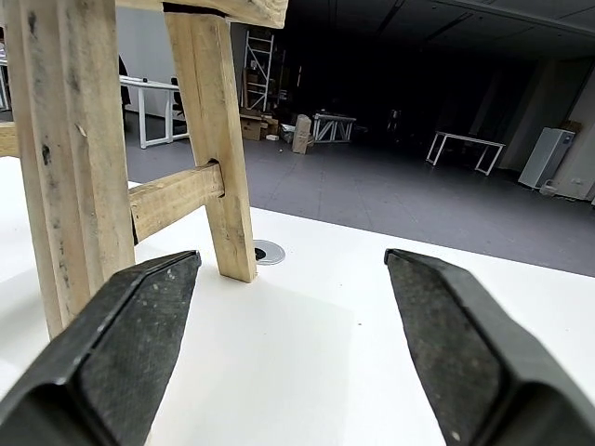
Question: By what amount is the crossbar at column 178, row 197 deeper than the leg at column 65, row 158? [m] Just the number.
Answer: 0.072

Question: In terms of distance from the camera, does the round grommet at column 268, row 250 exceed point column 86, row 254? (Y/N)
Answer: Y

Question: Tell me by how much point column 372, row 332 is farther from the camera than point column 437, row 398. [m] Just the number.
Answer: 0.179

Question: What is the distance between the crossbar at column 178, row 197 and point column 271, row 267, measured point to point? [m] Just the number.
Answer: 0.147

Question: Which is more close to camera, point column 124, row 184 or point column 238, row 170?
Answer: point column 124, row 184

